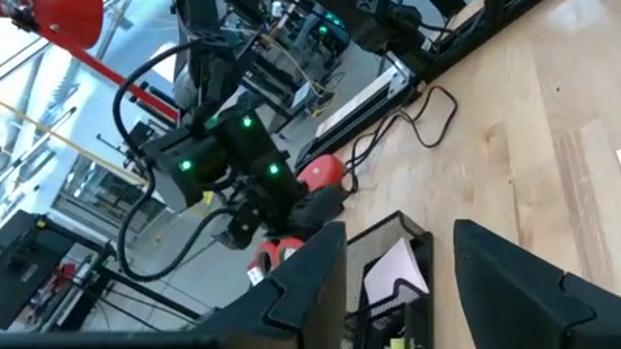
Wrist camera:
Question: what is distance of the spot at pixel (299, 29) to the camera
Tell me briefly.
Answer: Somewhere near 5117 mm.

Question: Could you estimate how far the spot at pixel (333, 347) is from the camera? Answer in a sentence.
Answer: I'd estimate 85 mm.

Question: Find the distance between the spot at pixel (463, 173) and the camera. Answer in a sentence.
Answer: Its depth is about 481 mm.

Question: Estimate depth: the spot at pixel (595, 88). Tell me briefly.
Answer: Somewhere near 383 mm.

Question: Give the depth of the spot at pixel (0, 339) relative to the camera. Tell me briefly.
Answer: Roughly 39 mm from the viewpoint.

Question: How far from the camera would you say the spot at pixel (279, 176) is? Answer in a sentence.
Answer: It's roughly 470 mm from the lens.

